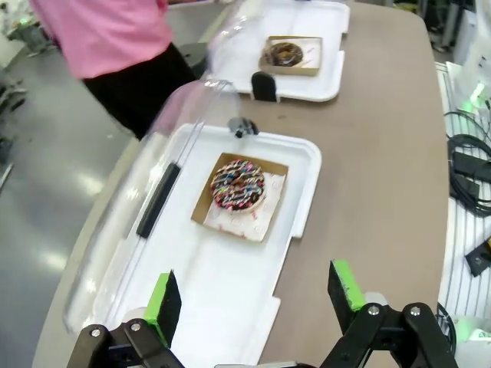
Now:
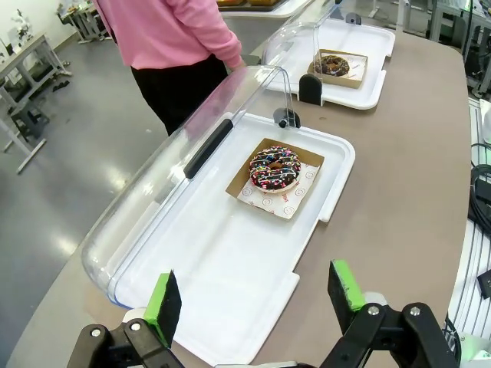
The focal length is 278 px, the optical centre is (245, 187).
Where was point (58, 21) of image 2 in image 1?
[4, 39]
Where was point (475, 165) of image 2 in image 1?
[450, 137]
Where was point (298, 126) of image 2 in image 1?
[256, 132]
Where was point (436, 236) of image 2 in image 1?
[416, 231]
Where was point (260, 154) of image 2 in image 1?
[220, 173]
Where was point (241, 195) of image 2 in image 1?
[208, 219]
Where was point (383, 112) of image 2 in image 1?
[346, 97]
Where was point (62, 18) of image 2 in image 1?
[8, 35]
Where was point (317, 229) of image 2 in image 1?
[292, 245]
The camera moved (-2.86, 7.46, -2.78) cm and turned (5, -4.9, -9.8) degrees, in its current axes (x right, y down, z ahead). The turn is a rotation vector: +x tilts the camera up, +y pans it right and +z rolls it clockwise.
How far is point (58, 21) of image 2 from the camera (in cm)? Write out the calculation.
Same point in image 1: (4, 39)
Lens distortion: too large to triangulate
Depth by eye: about 402.7 cm
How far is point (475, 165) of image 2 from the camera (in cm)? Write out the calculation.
Same point in image 1: (450, 137)
Lens distortion: too large to triangulate
Depth by eye: about 59.7 cm
